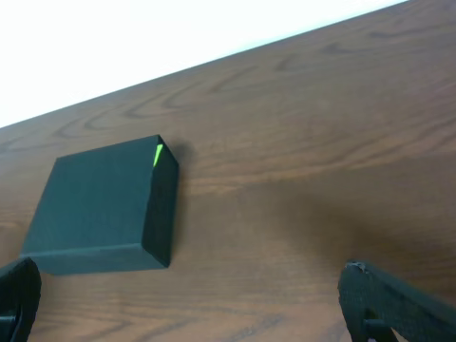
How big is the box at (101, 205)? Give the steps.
Actual size ~ 21.5 cm
Edge pixels: (36, 209), (175, 201)
Size in pixels = sqrt((175 - 36)**2 + (209 - 201)**2) = 139 px
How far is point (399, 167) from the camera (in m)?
0.39
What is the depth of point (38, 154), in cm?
72.8
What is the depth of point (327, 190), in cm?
41.1
